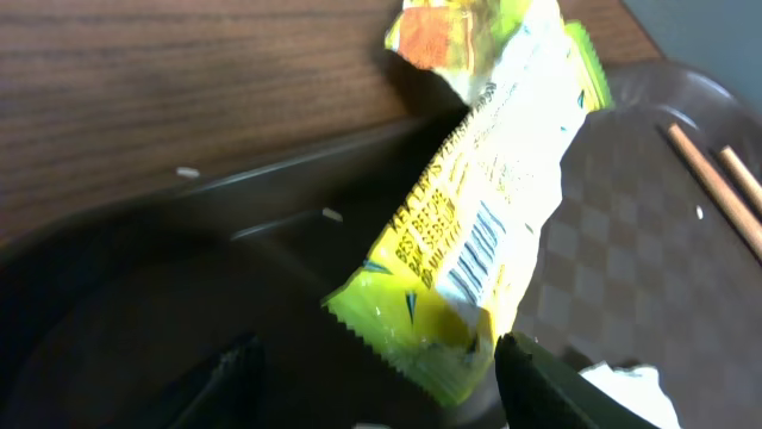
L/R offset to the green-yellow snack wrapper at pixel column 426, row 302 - 10 mm to the right.
